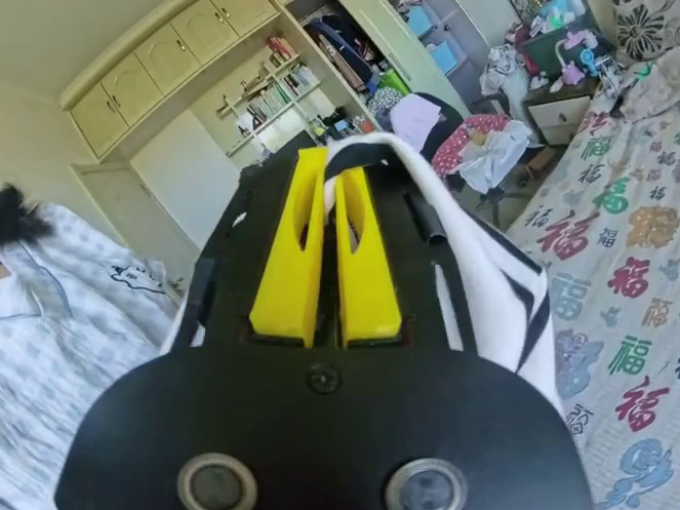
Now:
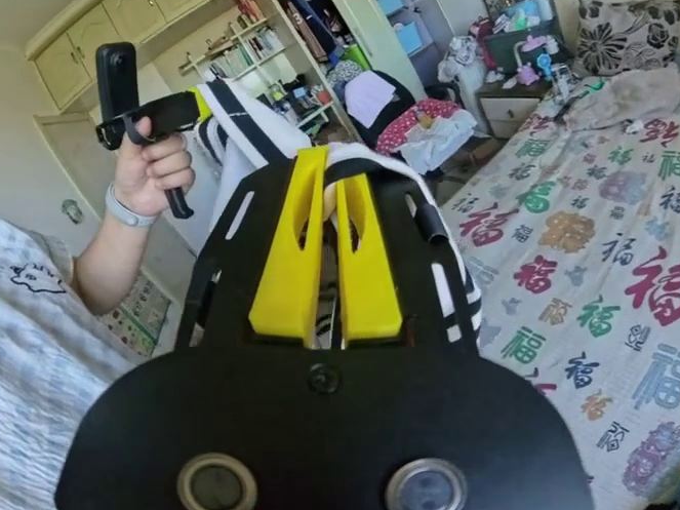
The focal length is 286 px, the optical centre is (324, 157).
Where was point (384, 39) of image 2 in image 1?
[419, 61]
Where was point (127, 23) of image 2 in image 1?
[161, 69]
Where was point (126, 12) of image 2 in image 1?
[159, 59]
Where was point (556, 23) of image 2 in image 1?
[590, 15]
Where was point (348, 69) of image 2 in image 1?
[387, 96]
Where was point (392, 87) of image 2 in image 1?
[437, 108]
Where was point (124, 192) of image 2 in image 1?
moved
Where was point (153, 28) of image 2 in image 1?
[187, 72]
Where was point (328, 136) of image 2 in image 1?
hidden
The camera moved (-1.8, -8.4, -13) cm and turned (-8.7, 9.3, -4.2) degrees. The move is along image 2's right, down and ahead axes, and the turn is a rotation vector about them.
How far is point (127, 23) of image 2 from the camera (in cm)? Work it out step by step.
Match in image 1: (161, 69)
Lens distortion: too large to triangulate
Depth ≈ 217.4 cm
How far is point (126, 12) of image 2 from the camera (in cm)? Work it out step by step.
Match in image 1: (159, 59)
Lens distortion: too large to triangulate
Depth ≈ 215.1 cm
